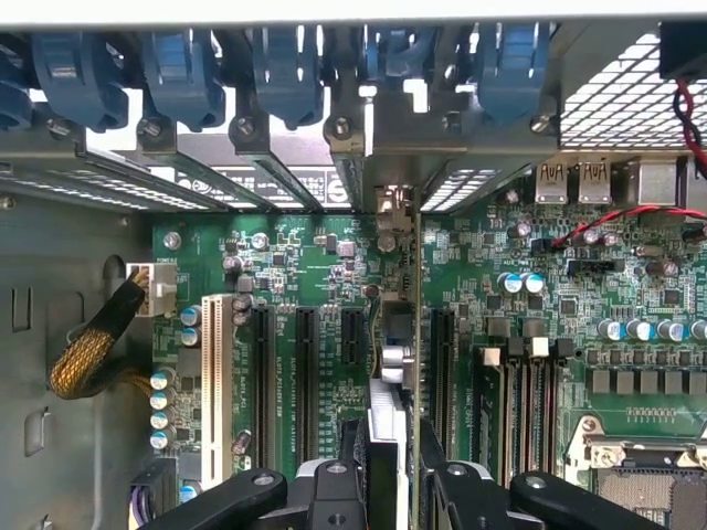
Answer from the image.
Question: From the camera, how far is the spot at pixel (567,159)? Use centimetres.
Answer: 17.2 centimetres

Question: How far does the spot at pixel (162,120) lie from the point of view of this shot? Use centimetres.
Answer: 9.2 centimetres

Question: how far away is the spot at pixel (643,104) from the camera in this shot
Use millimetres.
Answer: 116 millimetres

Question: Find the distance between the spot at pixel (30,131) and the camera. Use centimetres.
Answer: 9.3 centimetres

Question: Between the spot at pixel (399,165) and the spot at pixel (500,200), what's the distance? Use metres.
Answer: 0.107 metres

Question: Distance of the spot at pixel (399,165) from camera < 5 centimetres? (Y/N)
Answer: N

